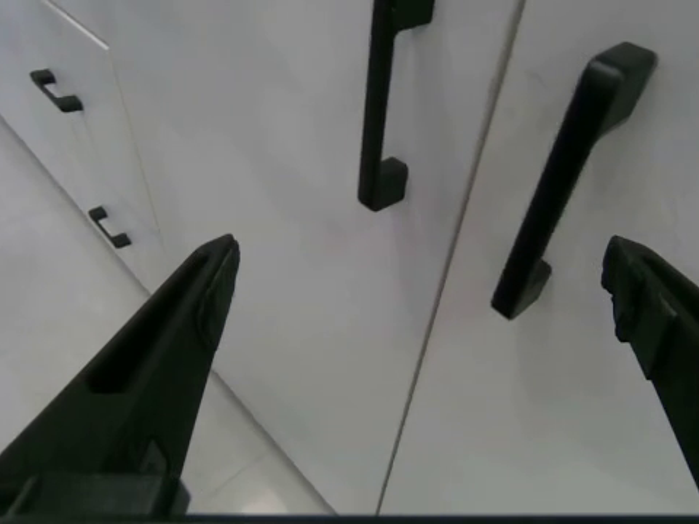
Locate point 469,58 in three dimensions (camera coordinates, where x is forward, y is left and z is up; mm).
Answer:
(162, -42, 71)

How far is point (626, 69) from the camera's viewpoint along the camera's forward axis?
11.0 centimetres

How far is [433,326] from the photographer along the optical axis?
0.25 meters

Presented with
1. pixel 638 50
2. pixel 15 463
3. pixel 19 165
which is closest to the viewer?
pixel 15 463

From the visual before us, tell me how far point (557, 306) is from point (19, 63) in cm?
92.0

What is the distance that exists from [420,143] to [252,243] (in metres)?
0.24

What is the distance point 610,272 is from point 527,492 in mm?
187

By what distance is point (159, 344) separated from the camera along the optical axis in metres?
0.09

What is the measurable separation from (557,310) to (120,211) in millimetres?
711

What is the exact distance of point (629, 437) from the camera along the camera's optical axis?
178 millimetres

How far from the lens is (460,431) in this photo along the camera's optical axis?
275 mm

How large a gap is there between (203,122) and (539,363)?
0.30 metres

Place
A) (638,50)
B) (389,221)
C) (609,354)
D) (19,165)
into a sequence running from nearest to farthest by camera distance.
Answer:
(638,50), (609,354), (389,221), (19,165)

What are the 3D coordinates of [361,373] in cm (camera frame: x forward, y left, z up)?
(34.8, -0.9, -8.2)

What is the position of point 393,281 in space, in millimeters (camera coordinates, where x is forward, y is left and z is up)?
(259, -24, -11)

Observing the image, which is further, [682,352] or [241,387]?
[241,387]

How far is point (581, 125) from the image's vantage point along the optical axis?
118mm

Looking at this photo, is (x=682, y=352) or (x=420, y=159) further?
(x=420, y=159)

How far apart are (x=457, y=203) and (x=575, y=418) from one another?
0.11m

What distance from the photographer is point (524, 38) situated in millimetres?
143

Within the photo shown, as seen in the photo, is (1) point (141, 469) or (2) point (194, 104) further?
(2) point (194, 104)

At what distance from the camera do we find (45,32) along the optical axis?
600mm

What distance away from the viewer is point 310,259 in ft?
1.08
